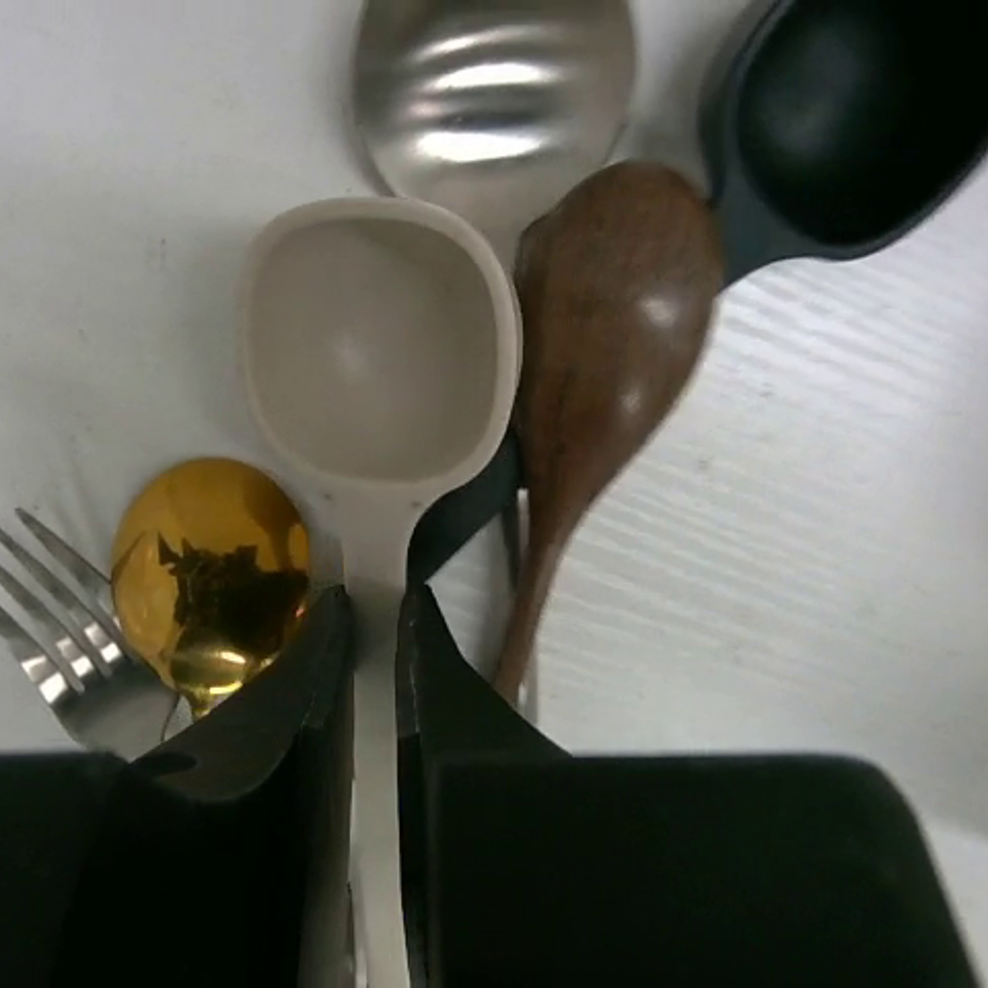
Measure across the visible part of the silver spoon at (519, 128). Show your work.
Physical span ~ 4.4 cm
Edges: (357, 128), (620, 128)
Span in the image = 620 - 357 = 263 px
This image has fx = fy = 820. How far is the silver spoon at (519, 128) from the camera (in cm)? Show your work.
Distance from the camera = focal length * physical span / span in the image = 820 * 4.4 / 263 = 13.7 cm
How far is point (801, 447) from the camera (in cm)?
16.6
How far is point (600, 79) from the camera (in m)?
0.131
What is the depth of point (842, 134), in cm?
12.9
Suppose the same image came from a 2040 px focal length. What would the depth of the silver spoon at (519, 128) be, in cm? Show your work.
Distance from the camera = focal length * physical span / span in the image = 2040 * 4.4 / 263 = 34.1 cm
